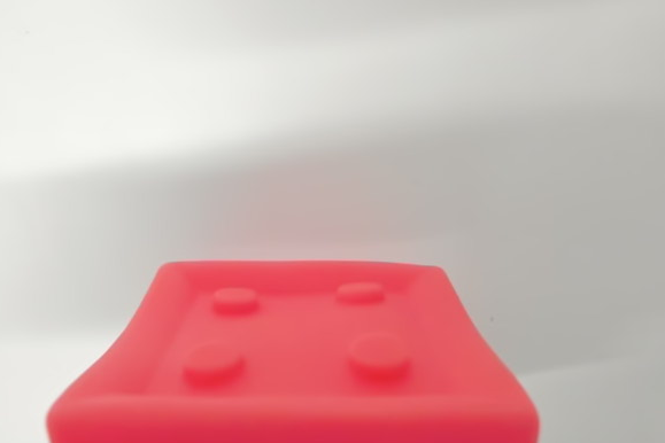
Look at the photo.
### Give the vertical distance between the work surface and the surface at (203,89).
0.0 cm.

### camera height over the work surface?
14.3 cm.

